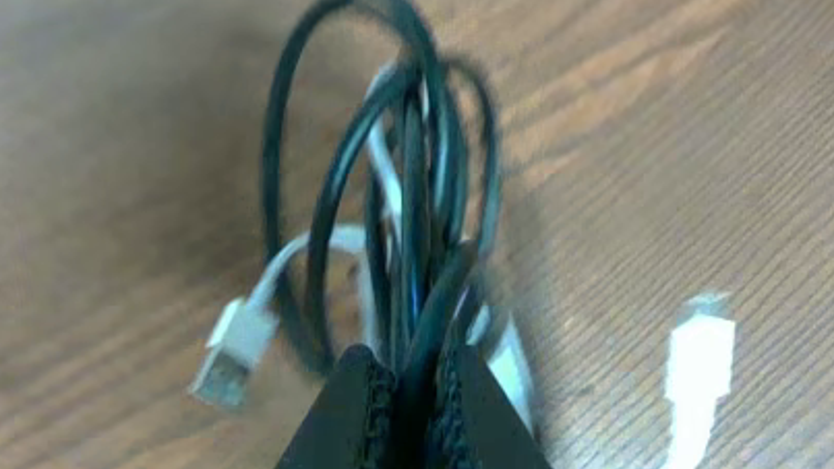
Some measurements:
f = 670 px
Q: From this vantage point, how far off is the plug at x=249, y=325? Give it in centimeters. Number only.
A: 27.7
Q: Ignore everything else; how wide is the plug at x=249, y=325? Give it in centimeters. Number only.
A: 2.2
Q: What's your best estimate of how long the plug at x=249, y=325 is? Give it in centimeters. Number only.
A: 4.1
